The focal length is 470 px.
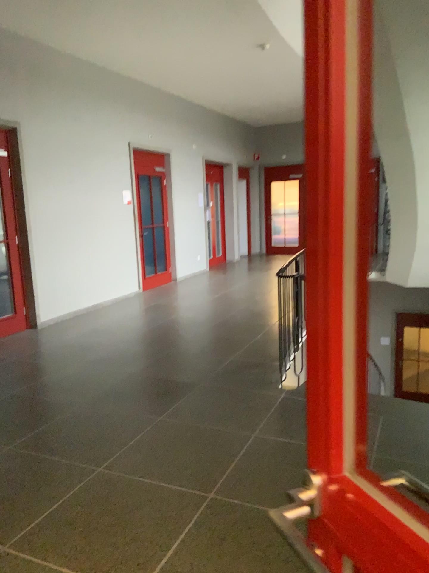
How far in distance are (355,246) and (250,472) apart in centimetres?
227

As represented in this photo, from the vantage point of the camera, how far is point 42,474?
2.63m

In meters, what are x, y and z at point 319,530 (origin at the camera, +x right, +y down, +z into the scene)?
(0.15, 0.35, 0.66)

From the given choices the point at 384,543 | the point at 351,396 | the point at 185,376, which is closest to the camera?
the point at 384,543

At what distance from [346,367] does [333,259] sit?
151 mm

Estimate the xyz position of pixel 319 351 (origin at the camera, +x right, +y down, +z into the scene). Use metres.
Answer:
(0.14, 0.09, 0.60)

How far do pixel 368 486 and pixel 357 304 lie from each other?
0.23m

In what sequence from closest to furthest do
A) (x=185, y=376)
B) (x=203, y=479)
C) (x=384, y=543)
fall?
(x=384, y=543), (x=203, y=479), (x=185, y=376)

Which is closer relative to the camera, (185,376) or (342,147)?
(342,147)

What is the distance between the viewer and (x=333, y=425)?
0.59 metres

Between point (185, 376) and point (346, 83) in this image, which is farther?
point (185, 376)

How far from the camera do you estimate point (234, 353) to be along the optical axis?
15.3 ft

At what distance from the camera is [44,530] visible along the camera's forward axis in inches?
85.6

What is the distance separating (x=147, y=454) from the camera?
2812mm

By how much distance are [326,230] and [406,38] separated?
4072 millimetres

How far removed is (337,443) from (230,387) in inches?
128

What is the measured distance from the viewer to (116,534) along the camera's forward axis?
2131 millimetres

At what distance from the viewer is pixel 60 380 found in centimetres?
404

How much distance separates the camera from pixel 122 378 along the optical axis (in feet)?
13.4

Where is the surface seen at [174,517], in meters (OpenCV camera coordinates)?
(-0.19, 1.12, 2.24)

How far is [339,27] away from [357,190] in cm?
18

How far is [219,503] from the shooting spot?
232 cm
